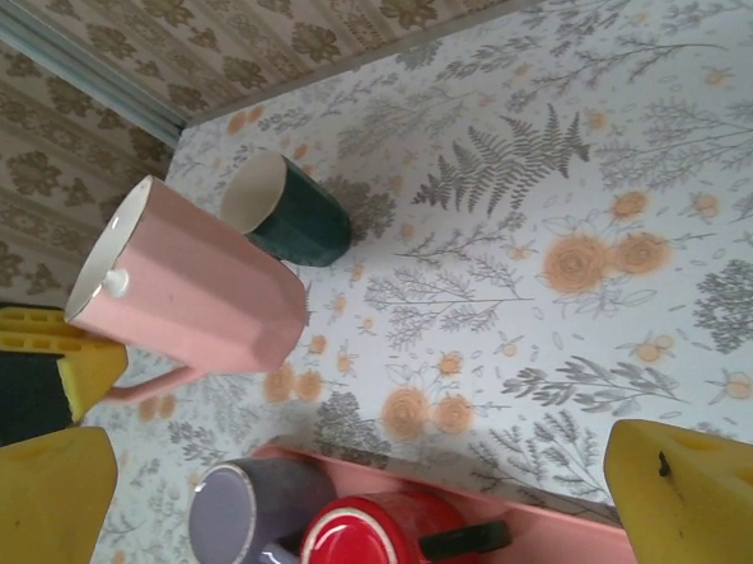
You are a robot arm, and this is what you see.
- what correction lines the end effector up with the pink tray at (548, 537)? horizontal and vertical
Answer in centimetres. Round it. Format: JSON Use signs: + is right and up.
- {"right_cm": 12, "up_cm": -21}
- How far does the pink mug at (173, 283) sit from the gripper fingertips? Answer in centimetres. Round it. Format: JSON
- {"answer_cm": 16}
